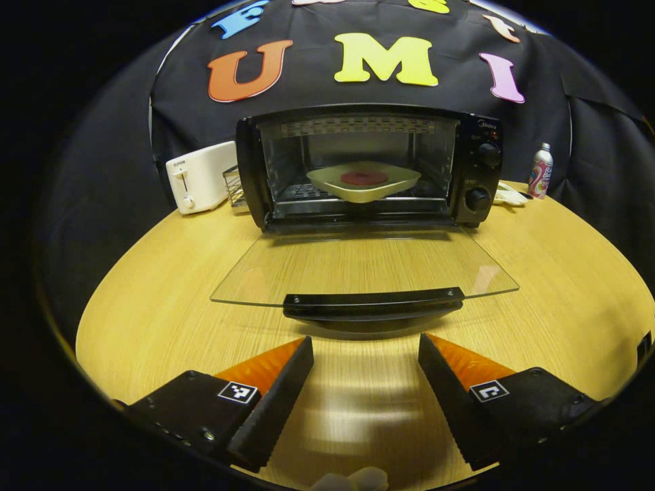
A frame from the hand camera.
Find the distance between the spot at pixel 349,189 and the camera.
25.1 centimetres.
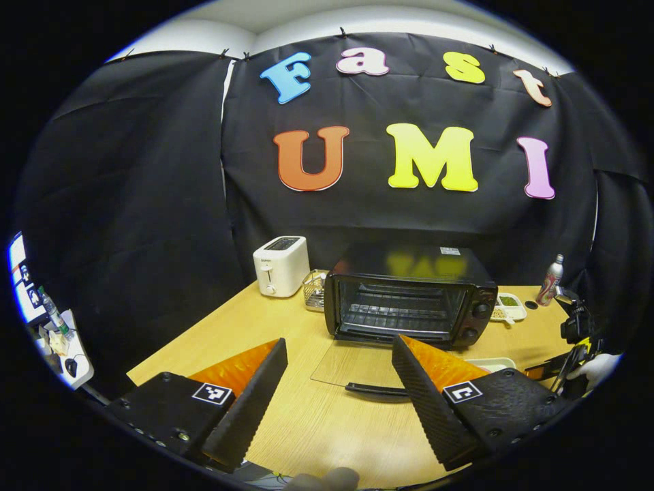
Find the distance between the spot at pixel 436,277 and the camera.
33.6 centimetres.
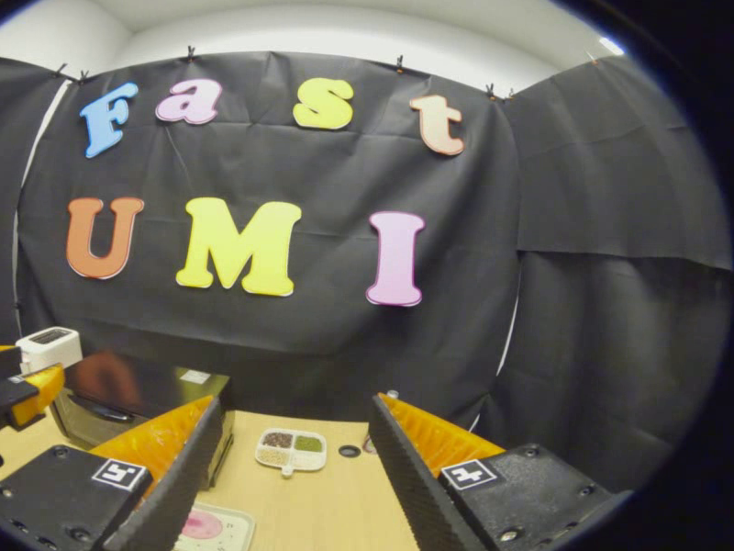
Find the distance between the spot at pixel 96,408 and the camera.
27.3 centimetres.
